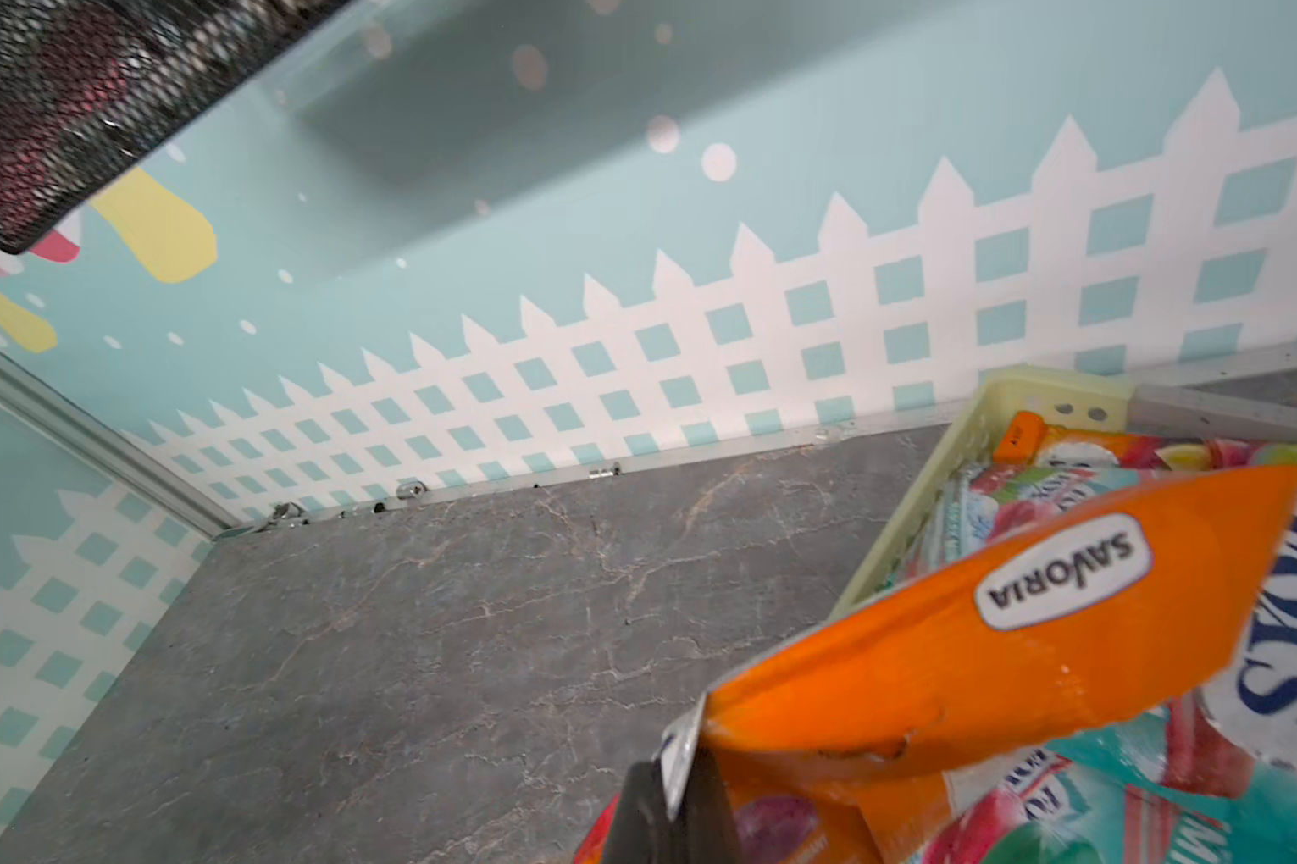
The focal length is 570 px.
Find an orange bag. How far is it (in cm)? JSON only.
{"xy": [1084, 619], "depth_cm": 8.0}
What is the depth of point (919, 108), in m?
0.313
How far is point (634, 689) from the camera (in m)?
0.379
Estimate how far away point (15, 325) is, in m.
0.585
